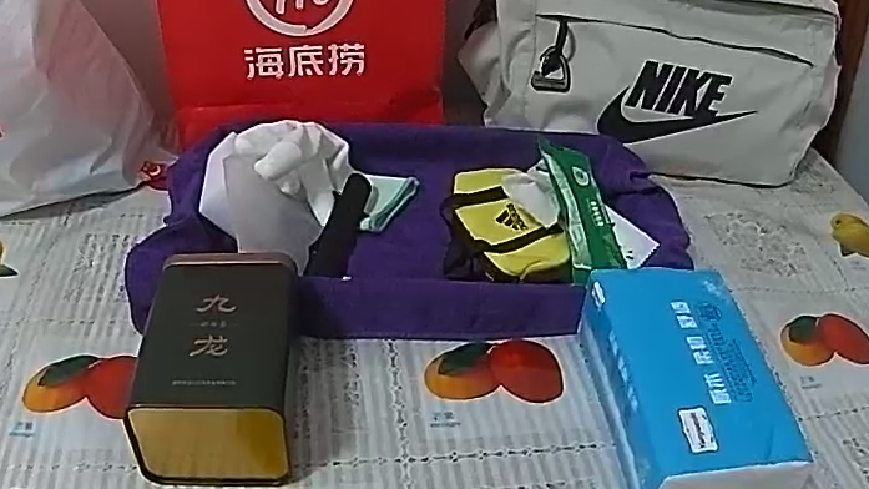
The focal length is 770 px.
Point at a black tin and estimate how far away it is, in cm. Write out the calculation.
Position in the image: (212, 374)
Endpoints: (135, 366), (291, 372)
Apparent span = sqrt((291 - 135)**2 + (372 - 366)**2) = 156 px
Physical span ~ 7.9 cm
Depth = focal length * physical span / apparent span = 770 * 7.9 / 156 = 39.0 cm
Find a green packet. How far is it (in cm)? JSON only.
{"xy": [590, 208], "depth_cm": 51.9}
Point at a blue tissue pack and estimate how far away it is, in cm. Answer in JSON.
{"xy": [696, 393], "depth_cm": 36.1}
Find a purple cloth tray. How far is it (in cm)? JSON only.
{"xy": [434, 302], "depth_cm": 46.4}
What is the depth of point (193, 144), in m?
0.64
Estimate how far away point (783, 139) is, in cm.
61.2
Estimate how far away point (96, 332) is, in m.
0.48
